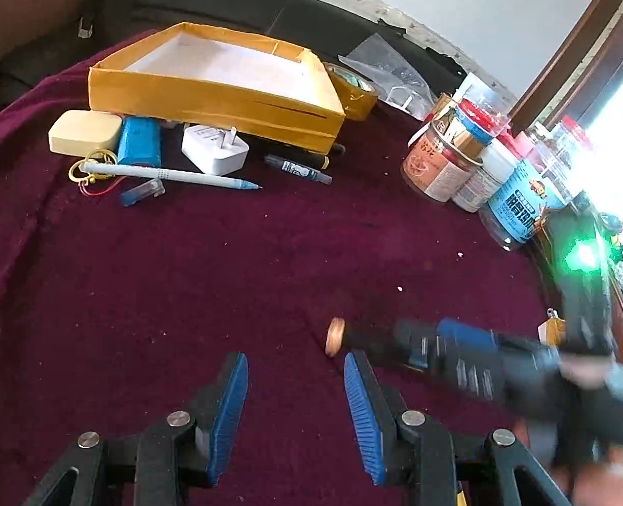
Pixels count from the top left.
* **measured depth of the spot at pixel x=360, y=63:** 105 centimeters.
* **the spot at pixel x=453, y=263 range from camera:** 32 centimeters.
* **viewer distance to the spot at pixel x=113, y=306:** 15 centimeters.
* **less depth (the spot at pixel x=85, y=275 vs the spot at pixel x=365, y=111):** The spot at pixel x=85, y=275.
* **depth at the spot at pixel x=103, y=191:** 19 centimeters.
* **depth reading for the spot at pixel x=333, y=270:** 24 centimeters.
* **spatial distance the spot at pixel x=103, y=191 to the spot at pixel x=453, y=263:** 34 centimeters.
